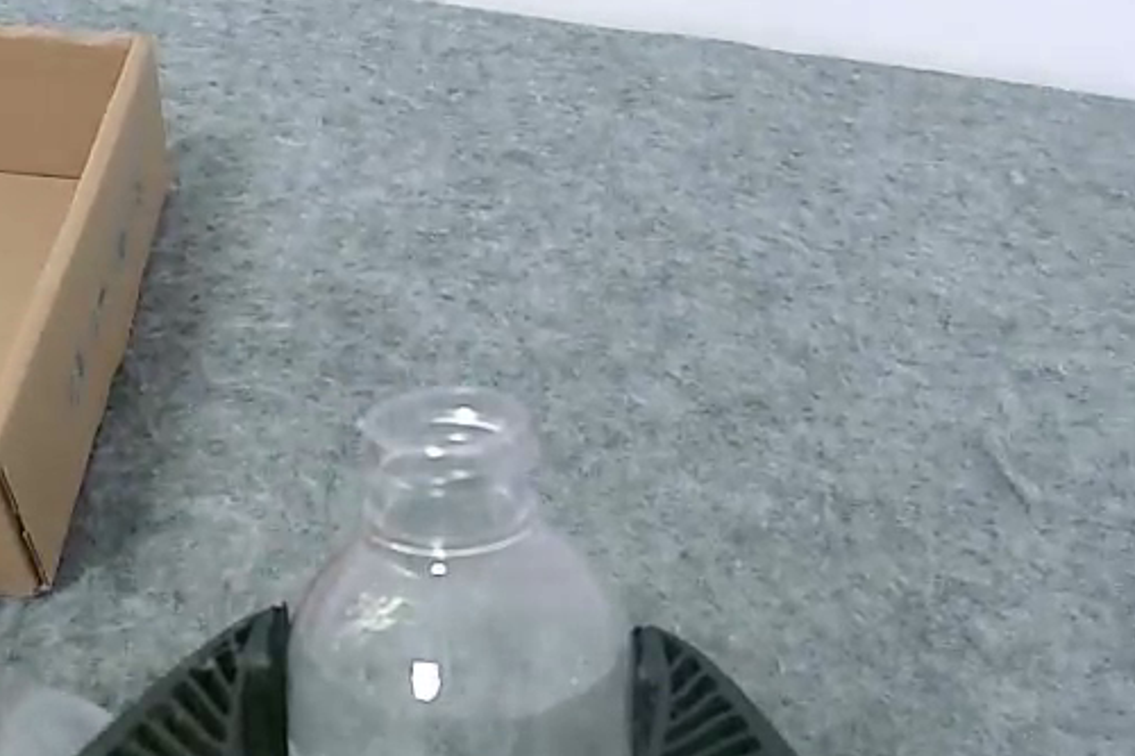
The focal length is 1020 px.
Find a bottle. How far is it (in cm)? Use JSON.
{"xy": [461, 645], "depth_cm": 12.8}
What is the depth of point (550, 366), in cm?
30.4
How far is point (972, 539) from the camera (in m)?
0.280
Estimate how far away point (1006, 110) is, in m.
0.419
